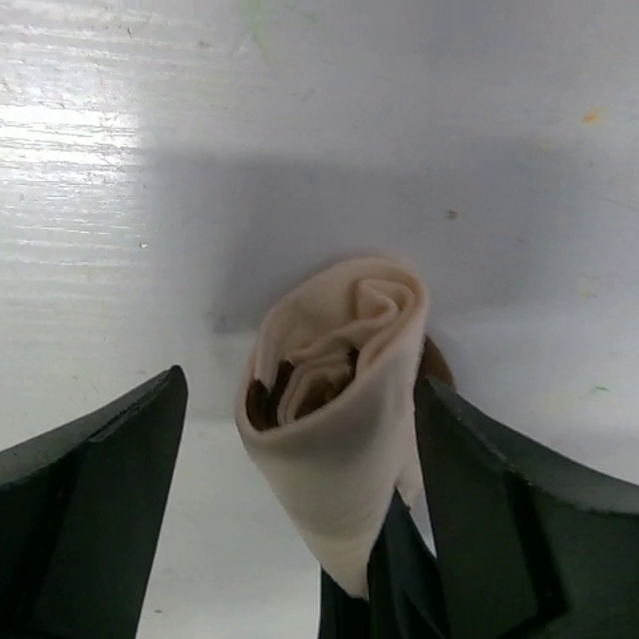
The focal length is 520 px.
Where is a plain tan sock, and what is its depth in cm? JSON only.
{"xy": [341, 349], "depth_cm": 15.3}
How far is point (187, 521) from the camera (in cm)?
23.0
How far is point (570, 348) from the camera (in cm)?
18.6
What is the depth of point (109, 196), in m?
0.138
